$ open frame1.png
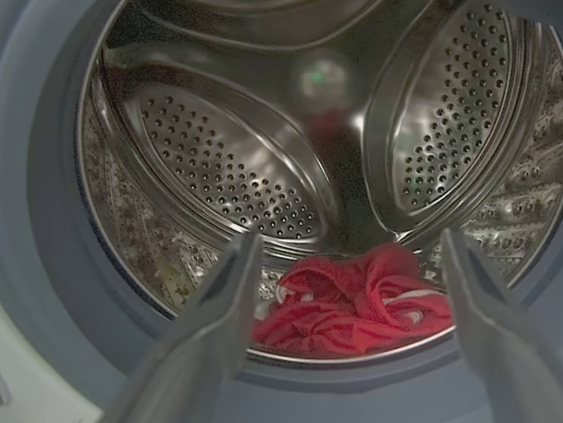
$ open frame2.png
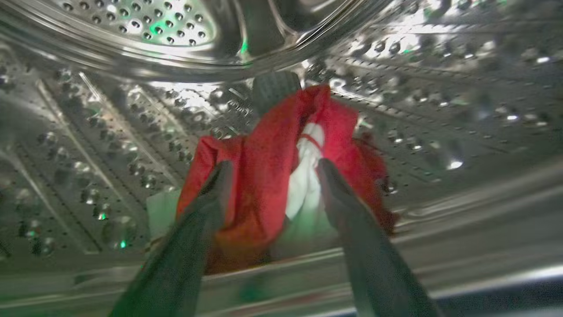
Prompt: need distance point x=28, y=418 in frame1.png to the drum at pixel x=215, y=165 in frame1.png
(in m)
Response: 0.399 meters

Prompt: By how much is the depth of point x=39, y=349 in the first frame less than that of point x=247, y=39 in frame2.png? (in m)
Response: 0.044 meters

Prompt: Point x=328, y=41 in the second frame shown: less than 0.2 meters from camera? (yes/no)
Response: no

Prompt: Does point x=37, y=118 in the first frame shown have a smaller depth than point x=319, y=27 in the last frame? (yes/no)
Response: yes

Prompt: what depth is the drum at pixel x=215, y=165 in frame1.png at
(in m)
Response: 0.636 meters

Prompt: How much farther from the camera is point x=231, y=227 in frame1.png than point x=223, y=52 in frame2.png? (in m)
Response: 0.350 meters

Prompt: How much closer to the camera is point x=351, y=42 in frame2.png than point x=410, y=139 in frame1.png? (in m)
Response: 0.288 meters

